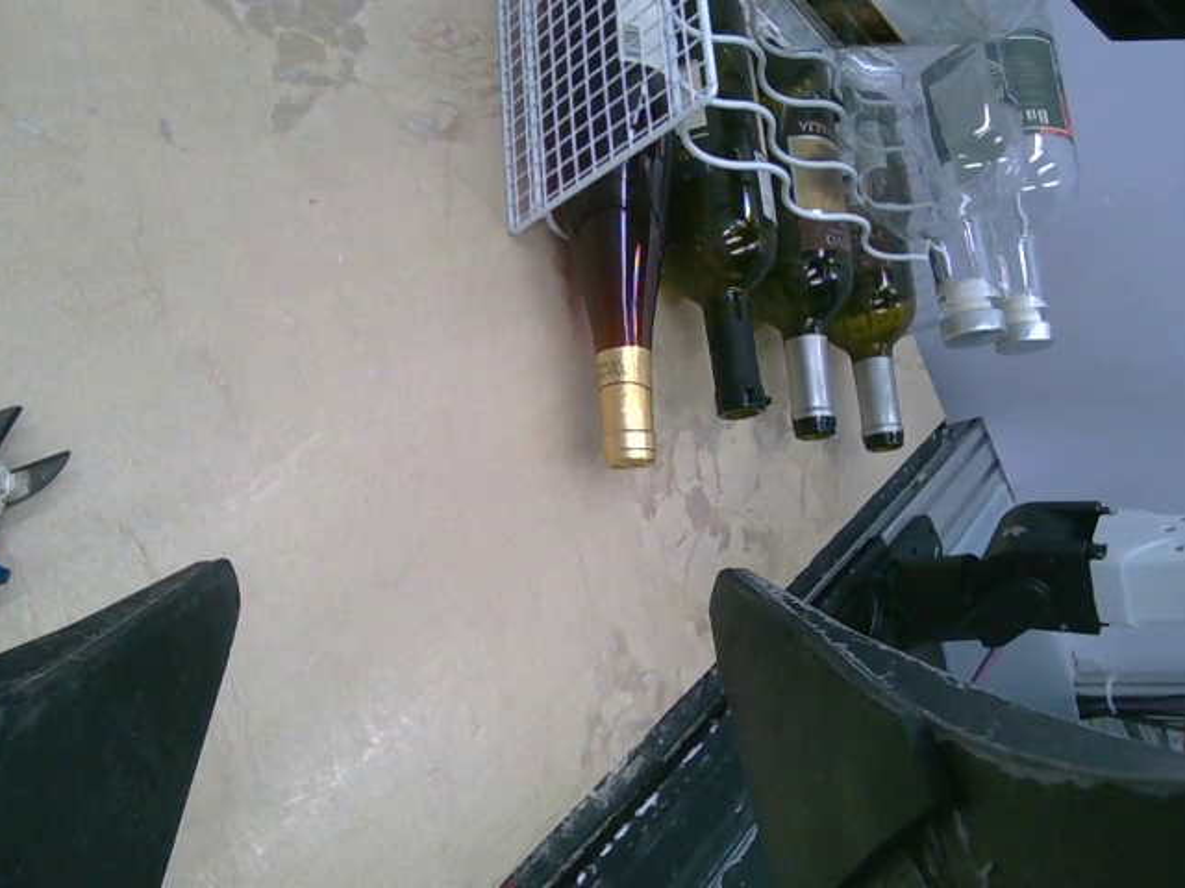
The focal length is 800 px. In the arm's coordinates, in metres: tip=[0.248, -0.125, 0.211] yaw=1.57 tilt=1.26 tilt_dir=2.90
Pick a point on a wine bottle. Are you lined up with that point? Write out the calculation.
Wine bottle: at (613, 213)
Where the gripper would land if lowered vertically: (172, 652)
Error right in the image ≈ 0.183 m
Error up in the image ≈ 0.239 m
Image right, in the arm's axes = (cos(yaw), sin(yaw)) = (cos(1.57), sin(1.57)) = (0.001, 1.000)
Image up, in the arm's axes = (-sin(yaw), cos(yaw)) = (-1.000, 0.001)
Move = error right × image right + error up × image up = 0.183 × (0.001, 1.000) + 0.239 × (-1.000, 0.001) = (-0.239, 0.183) m
Goal = tip + move = (0.248, -0.125) + (-0.239, 0.183) = (0.009, 0.058) m
Length of the move = √((-0.239)² + 0.183²) = 0.301 m
Lined up (within 0.02 m)? 0.301 ≥ 0.02, so no
